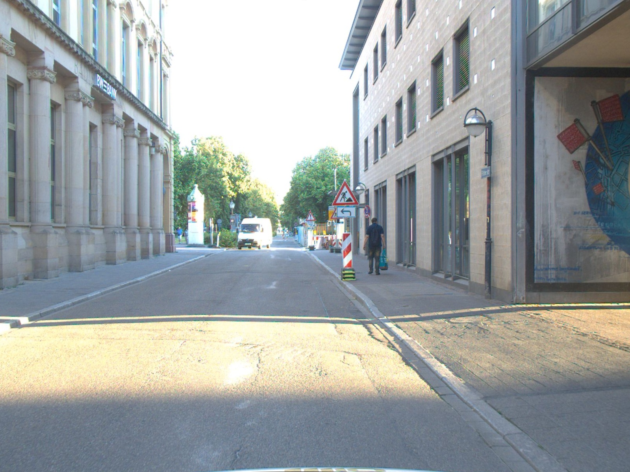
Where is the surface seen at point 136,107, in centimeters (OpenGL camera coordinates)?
(-824, 568, -2923)

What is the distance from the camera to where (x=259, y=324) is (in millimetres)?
10621

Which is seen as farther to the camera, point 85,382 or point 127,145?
point 127,145

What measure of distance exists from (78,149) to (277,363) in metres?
16.6

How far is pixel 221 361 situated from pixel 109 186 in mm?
20208

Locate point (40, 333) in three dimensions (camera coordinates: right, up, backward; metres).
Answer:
(-4.42, -1.49, -10.15)

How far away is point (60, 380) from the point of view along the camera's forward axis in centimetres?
656

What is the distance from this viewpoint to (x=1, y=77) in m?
15.6

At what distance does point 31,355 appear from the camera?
8151 millimetres

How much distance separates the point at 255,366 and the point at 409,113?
639 inches

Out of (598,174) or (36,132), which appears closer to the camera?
(598,174)

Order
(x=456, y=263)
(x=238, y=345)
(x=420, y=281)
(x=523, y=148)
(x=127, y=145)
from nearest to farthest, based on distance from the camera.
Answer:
(x=238, y=345)
(x=523, y=148)
(x=456, y=263)
(x=420, y=281)
(x=127, y=145)

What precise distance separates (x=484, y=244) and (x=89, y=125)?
49.6ft

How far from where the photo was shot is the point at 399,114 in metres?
24.5

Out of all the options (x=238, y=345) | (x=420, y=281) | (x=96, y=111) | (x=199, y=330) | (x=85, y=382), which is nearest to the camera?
(x=85, y=382)

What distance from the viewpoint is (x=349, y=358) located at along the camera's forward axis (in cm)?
796

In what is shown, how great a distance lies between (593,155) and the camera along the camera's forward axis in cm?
1197

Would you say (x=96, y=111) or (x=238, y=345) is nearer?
(x=238, y=345)

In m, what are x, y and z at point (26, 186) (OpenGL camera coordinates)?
(-8.37, 1.38, -18.28)

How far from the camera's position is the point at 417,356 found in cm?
809

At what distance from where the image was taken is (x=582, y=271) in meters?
12.0

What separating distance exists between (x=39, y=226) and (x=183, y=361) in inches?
508

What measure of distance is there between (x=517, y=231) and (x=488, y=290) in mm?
1564
